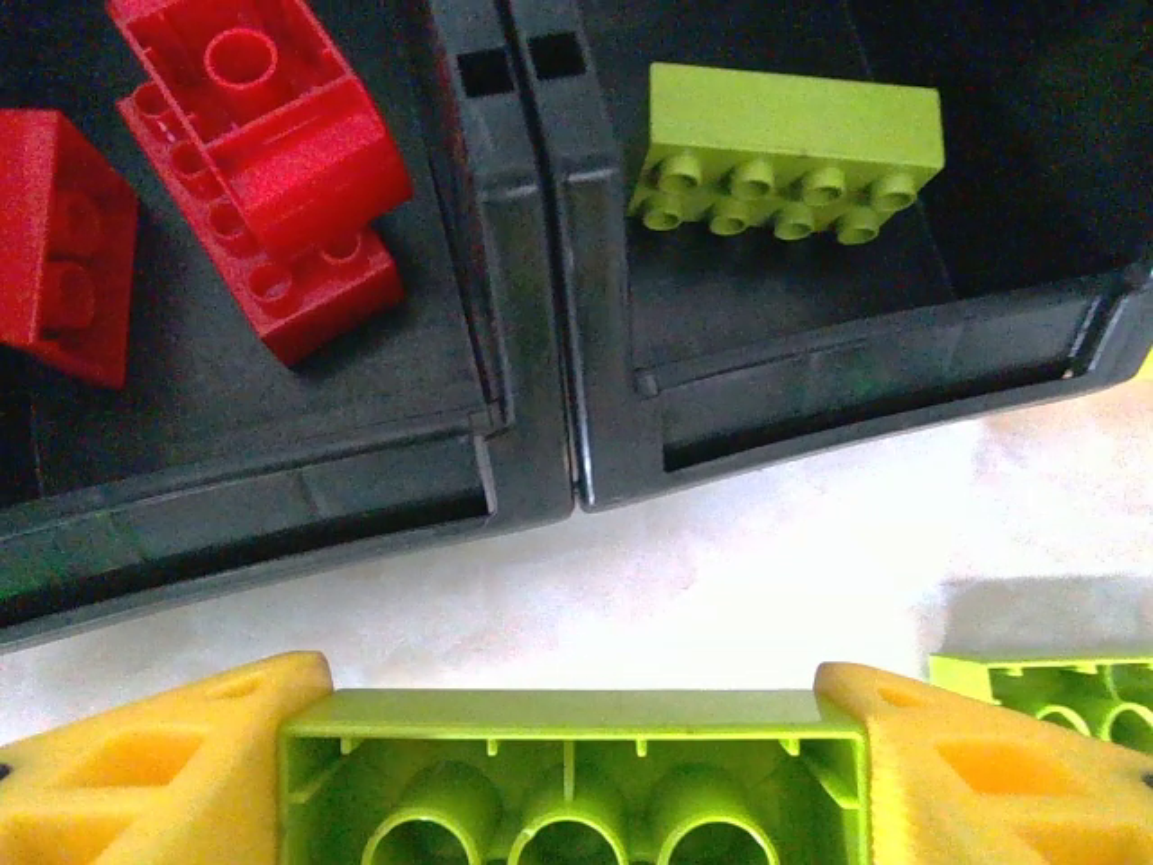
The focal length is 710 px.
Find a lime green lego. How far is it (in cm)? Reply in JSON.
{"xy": [795, 154], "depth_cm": 14.6}
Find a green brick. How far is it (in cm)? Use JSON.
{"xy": [1099, 694], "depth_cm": 14.5}
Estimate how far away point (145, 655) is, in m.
0.148
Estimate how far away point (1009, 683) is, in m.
0.148
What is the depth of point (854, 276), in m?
0.178
